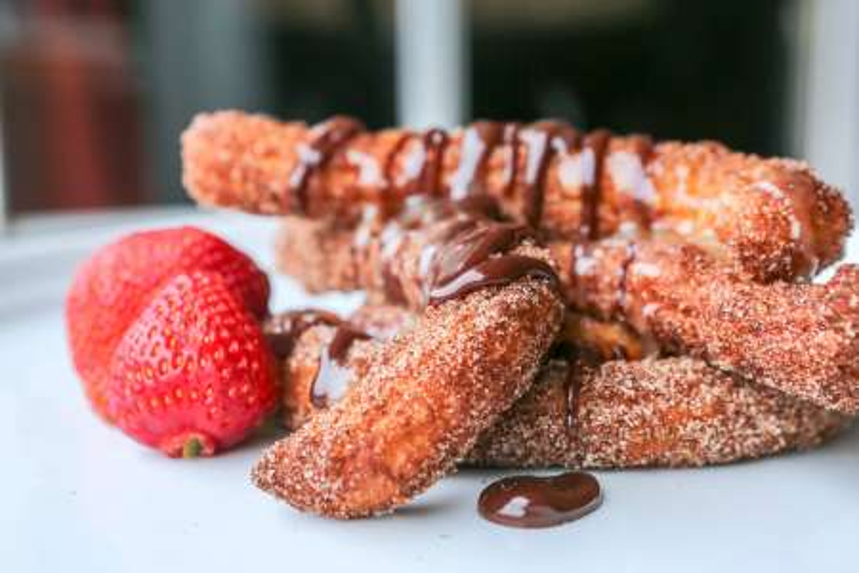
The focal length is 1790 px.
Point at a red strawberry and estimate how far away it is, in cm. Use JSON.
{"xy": [134, 287], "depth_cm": 31.2}
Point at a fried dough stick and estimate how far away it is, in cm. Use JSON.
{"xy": [525, 180], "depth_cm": 32.8}
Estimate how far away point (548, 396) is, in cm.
28.5
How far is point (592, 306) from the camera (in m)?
0.309
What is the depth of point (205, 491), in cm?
28.1
